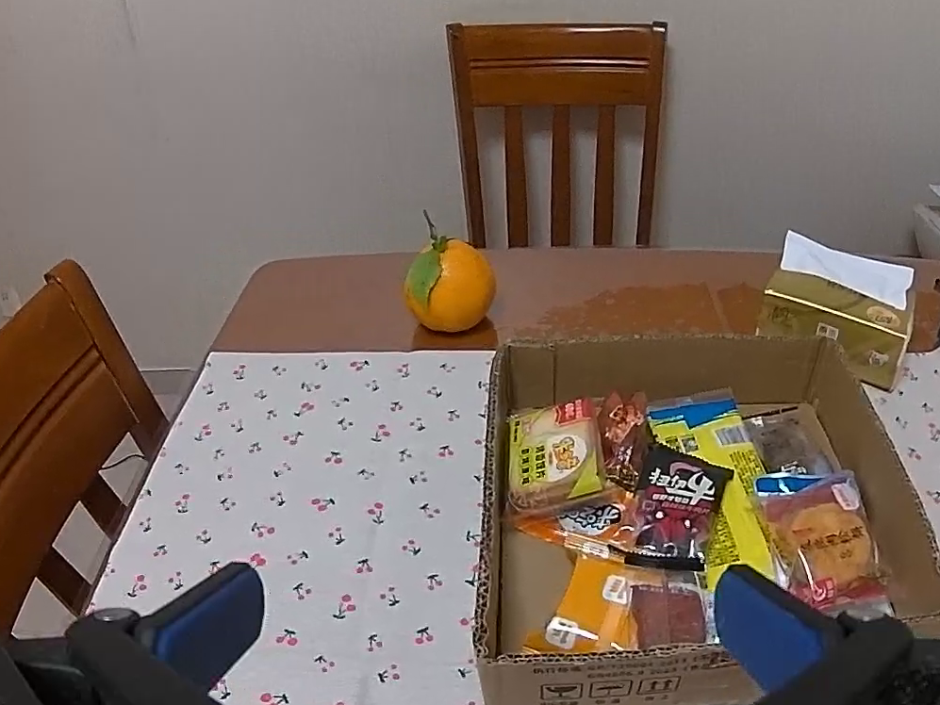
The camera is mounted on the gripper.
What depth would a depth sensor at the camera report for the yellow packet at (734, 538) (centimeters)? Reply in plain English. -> Roughly 40.0 centimeters.
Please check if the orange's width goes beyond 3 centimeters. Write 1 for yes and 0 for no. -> 1
